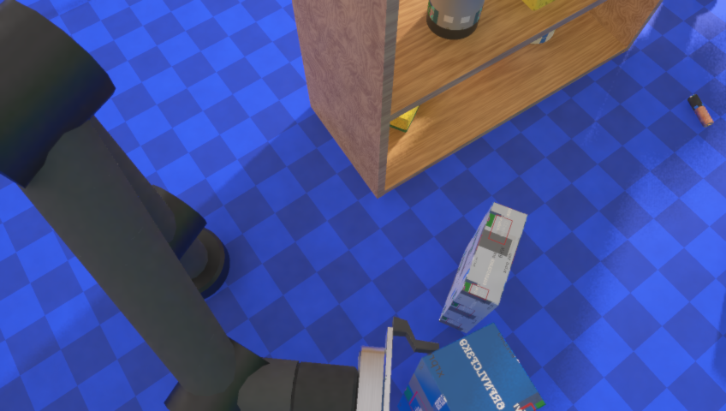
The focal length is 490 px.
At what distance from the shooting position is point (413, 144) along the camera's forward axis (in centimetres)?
70.4

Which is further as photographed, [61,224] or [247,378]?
[247,378]

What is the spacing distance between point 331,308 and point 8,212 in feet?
1.53

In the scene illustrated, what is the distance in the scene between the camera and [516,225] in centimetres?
49.1

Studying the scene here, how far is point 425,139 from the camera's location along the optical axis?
707mm

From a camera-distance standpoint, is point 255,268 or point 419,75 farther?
point 255,268

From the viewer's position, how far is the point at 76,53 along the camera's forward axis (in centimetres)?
27.0

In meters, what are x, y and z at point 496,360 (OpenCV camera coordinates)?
(0.106, 0.124, 0.394)

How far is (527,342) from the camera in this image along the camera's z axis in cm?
60.6

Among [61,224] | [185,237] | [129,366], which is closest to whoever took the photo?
[61,224]

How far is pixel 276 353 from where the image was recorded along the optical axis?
602 mm

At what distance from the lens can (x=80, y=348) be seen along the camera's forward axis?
60.7cm

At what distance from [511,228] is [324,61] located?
279 mm

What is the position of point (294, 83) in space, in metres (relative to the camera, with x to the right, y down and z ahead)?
(-0.105, -0.188, 0.762)

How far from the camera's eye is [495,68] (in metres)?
0.76

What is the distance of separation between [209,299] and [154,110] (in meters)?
0.31

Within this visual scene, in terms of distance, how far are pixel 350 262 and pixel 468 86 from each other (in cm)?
32.4
